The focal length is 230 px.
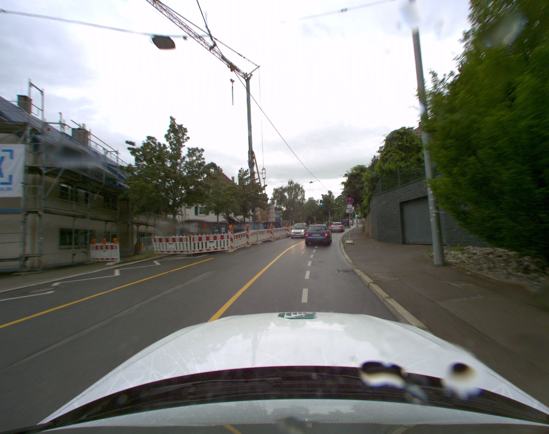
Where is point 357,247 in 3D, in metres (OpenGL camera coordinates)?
(4.56, -1.63, -12.42)

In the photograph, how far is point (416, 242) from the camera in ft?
37.3

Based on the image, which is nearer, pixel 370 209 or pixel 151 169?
pixel 151 169

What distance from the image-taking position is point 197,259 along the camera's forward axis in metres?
10.9

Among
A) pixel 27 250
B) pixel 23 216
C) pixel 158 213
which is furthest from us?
pixel 158 213

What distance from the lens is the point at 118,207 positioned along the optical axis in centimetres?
2129

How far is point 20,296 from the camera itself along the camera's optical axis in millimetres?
6128

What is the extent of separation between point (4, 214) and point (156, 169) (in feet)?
21.9

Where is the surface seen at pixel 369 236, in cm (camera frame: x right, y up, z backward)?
(763, -159, -1808)

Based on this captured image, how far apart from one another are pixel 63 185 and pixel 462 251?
22109 mm

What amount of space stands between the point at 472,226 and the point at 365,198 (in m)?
17.0

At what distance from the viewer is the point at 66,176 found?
13.5 metres

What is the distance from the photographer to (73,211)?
15866 mm

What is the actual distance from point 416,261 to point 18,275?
16.2 meters

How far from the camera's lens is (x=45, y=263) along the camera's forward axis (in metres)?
13.6

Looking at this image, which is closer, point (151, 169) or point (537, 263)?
point (537, 263)

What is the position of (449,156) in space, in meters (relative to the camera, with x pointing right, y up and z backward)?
(3.97, 1.35, -5.02)

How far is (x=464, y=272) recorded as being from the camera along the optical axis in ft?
17.6

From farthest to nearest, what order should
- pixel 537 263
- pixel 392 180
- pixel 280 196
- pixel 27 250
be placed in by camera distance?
pixel 280 196 > pixel 392 180 > pixel 27 250 > pixel 537 263

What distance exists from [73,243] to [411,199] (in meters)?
18.9

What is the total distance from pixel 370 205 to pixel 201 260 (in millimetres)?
12824

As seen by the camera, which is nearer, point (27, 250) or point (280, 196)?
point (27, 250)

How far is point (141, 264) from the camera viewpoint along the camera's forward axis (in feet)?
34.9
